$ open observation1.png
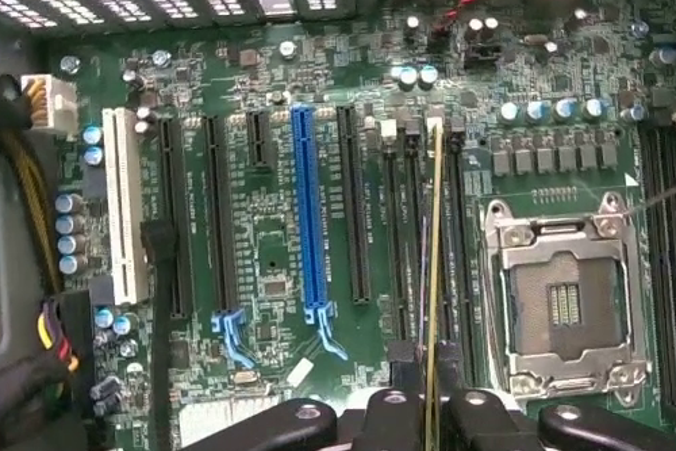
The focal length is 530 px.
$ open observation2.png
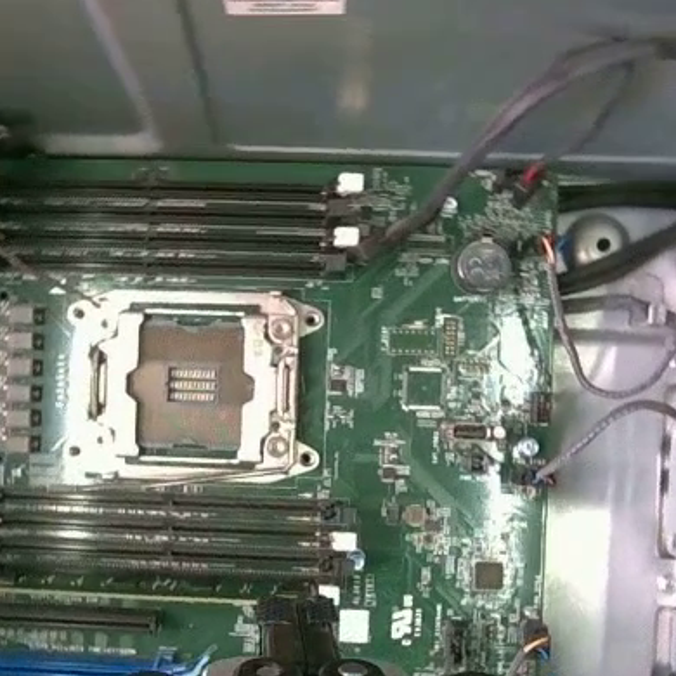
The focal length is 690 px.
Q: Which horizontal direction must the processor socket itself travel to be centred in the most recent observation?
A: right
